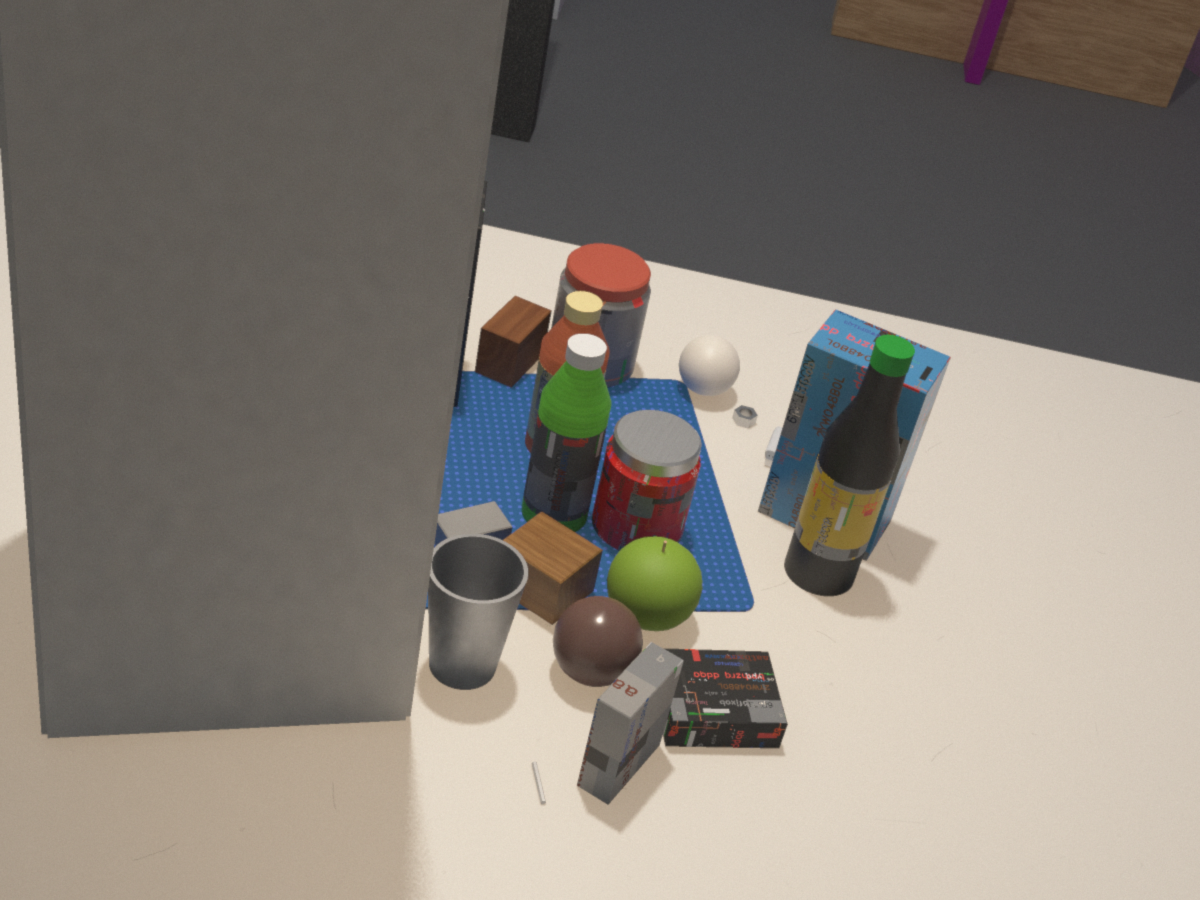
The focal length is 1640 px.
Is the cup seen at <470, 623> farther from the camera than the block seen at <512, 341>, or is it the other way around? Answer: The block
Say how far the block seen at <512, 341> is from the ball seen at <596, 640>. Answer: Approximately 37 centimetres
Which of the spot at <988, 418> and the ball seen at <596, 640> is the camera farther from? Answer: The spot at <988, 418>
For this image, determine the depth of the box seen at <725, 701>. Answer: Approximately 119 centimetres
Distance of the spot at <356, 618> from the lens? Answer: Approximately 109 centimetres
Distance of the spot at <1097, 127> from the lens? Answer: Approximately 409 centimetres
Give me the range from the camera to the spot at <967, 84>. Answer: Approximately 416 centimetres
